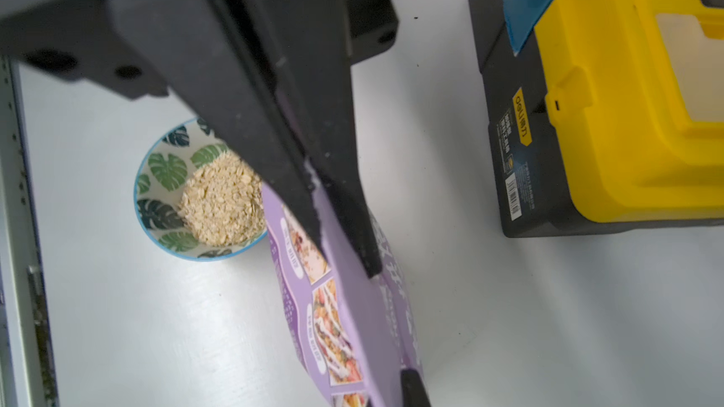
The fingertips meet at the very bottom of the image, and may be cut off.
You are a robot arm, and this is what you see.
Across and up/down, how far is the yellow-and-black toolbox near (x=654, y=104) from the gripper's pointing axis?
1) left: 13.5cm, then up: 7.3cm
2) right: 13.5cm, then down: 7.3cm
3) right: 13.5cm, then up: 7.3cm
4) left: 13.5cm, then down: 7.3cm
3
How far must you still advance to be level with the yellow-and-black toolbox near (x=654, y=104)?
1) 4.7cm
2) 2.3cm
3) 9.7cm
3
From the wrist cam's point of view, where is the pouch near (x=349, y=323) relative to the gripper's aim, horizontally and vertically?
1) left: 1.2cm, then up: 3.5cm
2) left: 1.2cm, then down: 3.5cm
1
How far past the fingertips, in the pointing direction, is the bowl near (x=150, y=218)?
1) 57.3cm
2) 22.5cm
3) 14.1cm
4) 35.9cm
3
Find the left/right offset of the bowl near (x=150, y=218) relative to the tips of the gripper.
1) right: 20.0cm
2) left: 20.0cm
2
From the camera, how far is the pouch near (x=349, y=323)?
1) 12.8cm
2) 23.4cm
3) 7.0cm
3
